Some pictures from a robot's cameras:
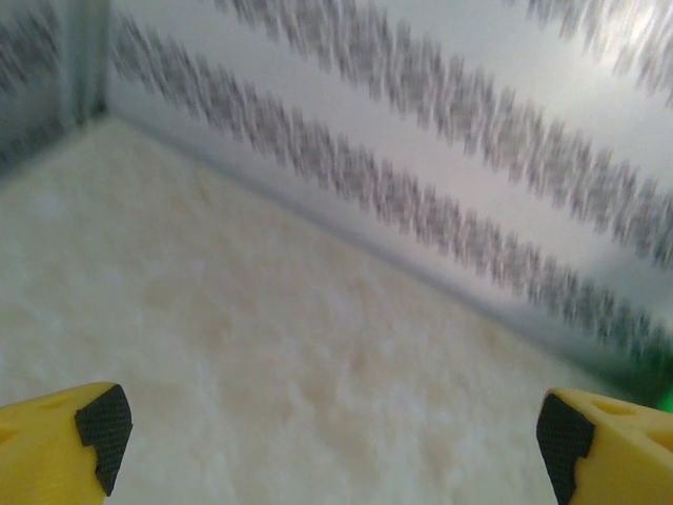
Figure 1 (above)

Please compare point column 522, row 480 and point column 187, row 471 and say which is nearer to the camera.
Should be point column 187, row 471.
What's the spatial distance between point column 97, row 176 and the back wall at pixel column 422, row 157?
I'd say 353 millimetres.
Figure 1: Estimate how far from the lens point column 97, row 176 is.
It's 434 millimetres away.
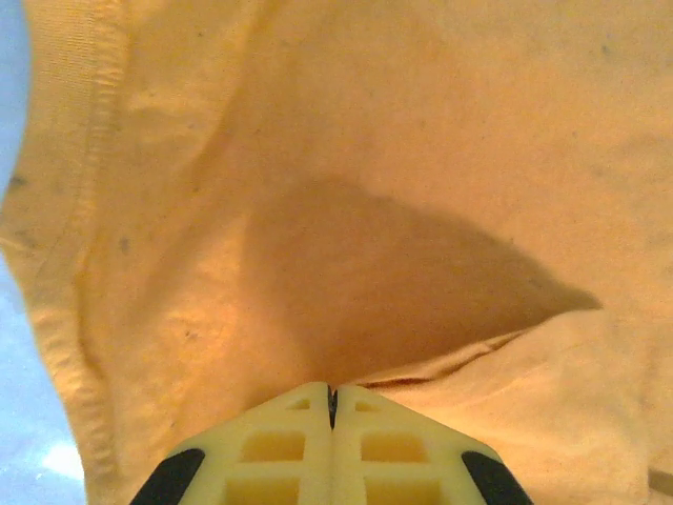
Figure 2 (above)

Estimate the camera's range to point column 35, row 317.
Its depth is about 142 millimetres.
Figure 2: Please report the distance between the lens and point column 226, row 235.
It's roughly 155 millimetres from the lens.
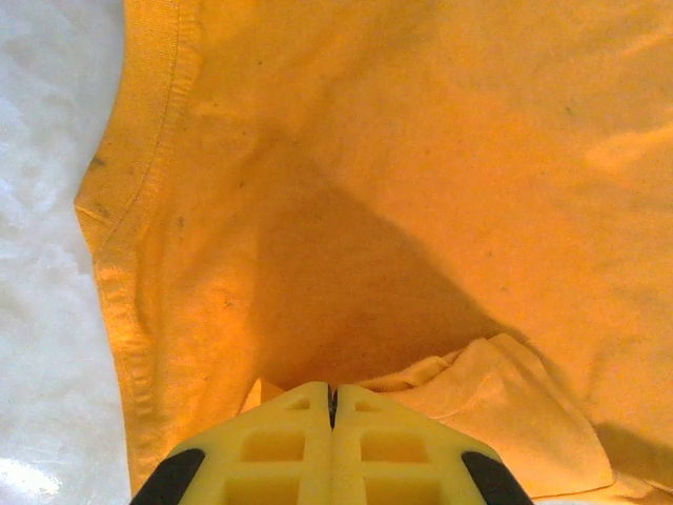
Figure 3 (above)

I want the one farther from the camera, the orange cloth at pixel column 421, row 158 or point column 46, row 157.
The orange cloth at pixel column 421, row 158, I'd say.
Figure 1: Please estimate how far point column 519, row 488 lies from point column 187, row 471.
Looks like 327 millimetres.
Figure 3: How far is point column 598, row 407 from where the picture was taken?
It's 233 millimetres away.
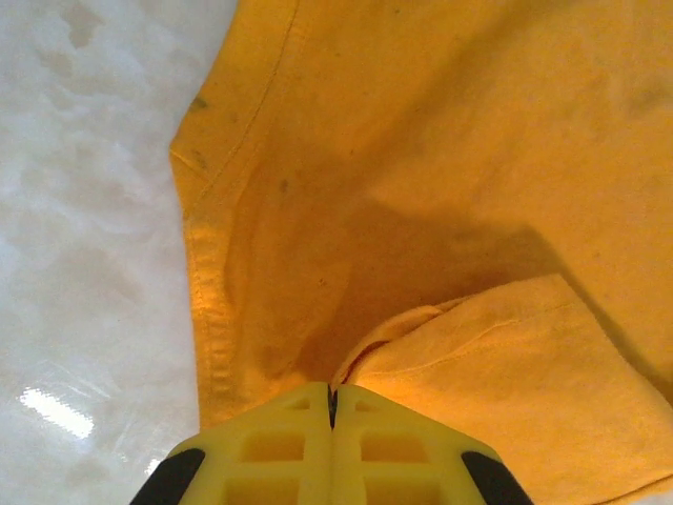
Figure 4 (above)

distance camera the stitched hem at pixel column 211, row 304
I'd estimate 151 millimetres.
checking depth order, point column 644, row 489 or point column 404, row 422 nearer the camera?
That's point column 404, row 422.
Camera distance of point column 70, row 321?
About 144 millimetres.
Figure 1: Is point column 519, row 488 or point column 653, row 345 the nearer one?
Closer: point column 519, row 488
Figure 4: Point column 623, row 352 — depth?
Depth: 197 millimetres.
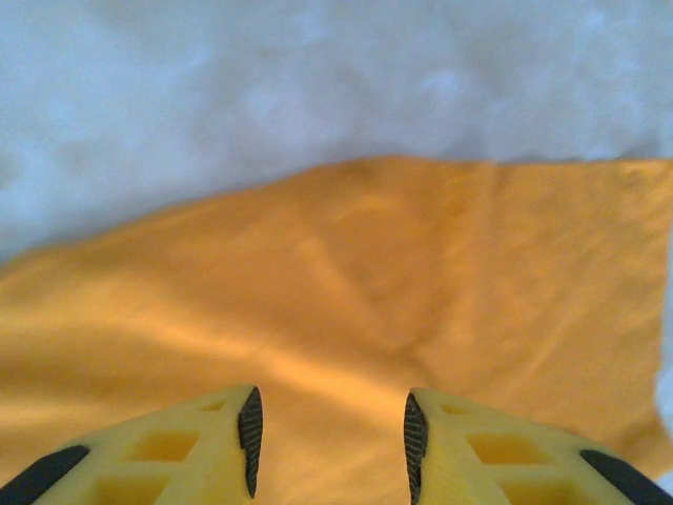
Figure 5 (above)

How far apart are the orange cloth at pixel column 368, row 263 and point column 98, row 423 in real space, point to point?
I get 118 millimetres.
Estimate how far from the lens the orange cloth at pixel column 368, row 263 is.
Its depth is about 171 millimetres.
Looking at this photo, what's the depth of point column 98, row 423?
About 150 millimetres from the camera.
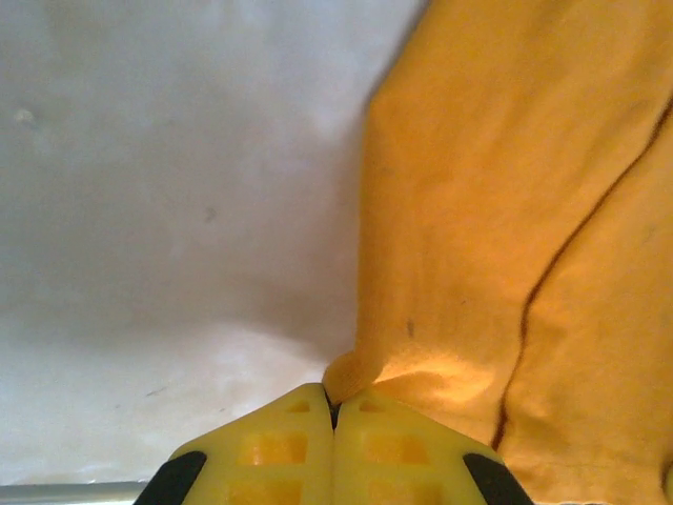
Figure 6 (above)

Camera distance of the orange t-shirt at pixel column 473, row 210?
Close to 123 millimetres.
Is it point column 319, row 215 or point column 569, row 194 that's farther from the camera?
Point column 569, row 194 is farther.
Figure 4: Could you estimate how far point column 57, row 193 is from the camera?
It's about 140 millimetres away.
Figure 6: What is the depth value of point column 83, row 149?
Roughly 75 millimetres from the viewpoint.
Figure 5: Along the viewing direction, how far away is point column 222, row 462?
66 millimetres or so.
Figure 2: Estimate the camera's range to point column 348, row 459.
Point column 348, row 459 sits about 65 millimetres away.
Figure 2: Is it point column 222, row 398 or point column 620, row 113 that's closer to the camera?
Point column 222, row 398 is closest.
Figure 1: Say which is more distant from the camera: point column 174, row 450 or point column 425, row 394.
Point column 425, row 394 lies farther out.
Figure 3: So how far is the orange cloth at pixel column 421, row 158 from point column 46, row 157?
Straight line: 166 millimetres.
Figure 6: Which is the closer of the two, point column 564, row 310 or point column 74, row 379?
Point column 74, row 379 is nearer.
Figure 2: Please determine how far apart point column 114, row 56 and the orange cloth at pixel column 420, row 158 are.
They're about 121 millimetres apart.
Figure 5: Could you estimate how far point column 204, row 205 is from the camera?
154 millimetres.
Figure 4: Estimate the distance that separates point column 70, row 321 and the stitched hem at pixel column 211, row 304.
approx 49 millimetres
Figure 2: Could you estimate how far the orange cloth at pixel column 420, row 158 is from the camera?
I'd estimate 170 millimetres.
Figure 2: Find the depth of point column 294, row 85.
Somewhere near 159 millimetres.
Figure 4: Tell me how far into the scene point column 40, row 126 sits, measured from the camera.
Close to 137 millimetres.
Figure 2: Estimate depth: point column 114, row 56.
I'd estimate 147 millimetres.
